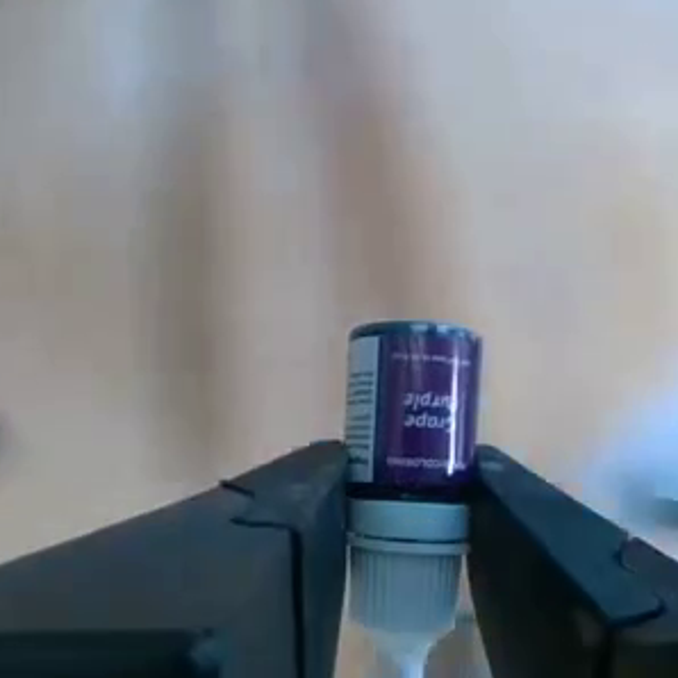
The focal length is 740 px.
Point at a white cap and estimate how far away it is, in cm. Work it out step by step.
Location: (406, 535)
Edge pixels: (351, 597), (456, 597)
Span in the image = 456 - 351 = 105 px
Actual span: about 1.3 cm
Distance from the camera = focal length * actual span / span in the image = 740 * 1.3 / 105 = 9.2 cm
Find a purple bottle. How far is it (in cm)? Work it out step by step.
Location: (410, 356)
Edge pixels: (407, 499), (416, 322)
Span in the image = sqrt((416 - 407)^2 + (499 - 322)^2) = 177 px
Actual span: about 2.2 cm
Distance from the camera = focal length * actual span / span in the image = 740 * 2.2 / 177 = 9.2 cm
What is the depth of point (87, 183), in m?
0.22
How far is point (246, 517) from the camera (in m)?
0.07
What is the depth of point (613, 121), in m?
0.26
